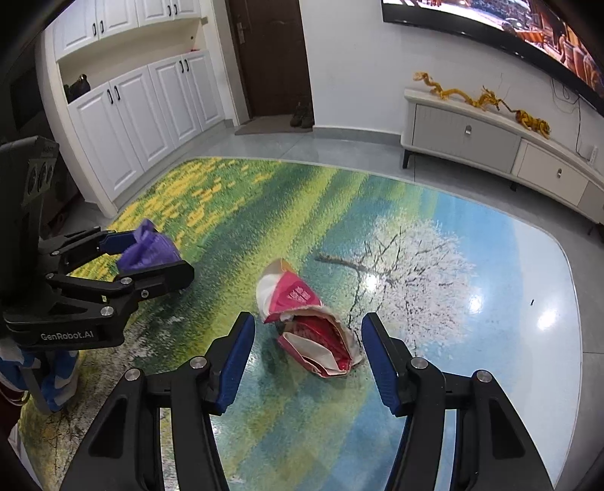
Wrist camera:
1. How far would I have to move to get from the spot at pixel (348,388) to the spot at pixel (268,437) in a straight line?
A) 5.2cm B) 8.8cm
A
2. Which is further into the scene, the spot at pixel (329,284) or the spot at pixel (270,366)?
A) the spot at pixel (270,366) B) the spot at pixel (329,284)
B
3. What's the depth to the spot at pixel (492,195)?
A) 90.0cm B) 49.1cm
A
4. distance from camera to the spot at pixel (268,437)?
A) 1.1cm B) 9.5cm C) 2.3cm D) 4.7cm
B
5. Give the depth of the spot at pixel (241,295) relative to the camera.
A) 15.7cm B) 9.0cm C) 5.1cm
A
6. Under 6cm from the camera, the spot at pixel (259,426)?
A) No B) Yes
A
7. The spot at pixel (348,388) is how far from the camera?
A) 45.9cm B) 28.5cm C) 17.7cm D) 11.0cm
D
